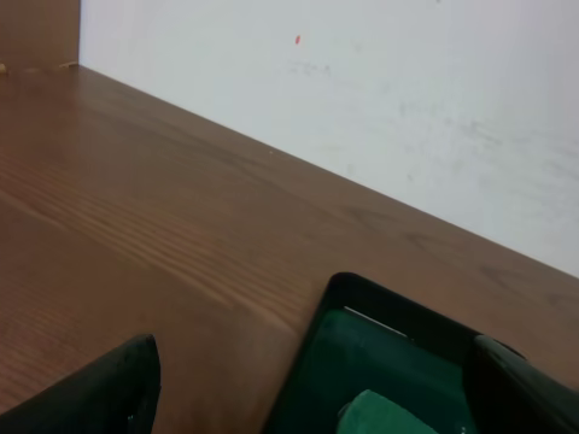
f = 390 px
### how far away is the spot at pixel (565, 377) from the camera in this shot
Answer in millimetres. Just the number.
377

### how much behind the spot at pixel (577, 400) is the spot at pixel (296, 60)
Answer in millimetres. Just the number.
514

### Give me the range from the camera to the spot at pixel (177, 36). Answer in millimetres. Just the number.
616

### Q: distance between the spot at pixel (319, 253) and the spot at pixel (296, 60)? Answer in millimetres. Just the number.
306

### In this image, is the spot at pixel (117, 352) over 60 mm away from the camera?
yes

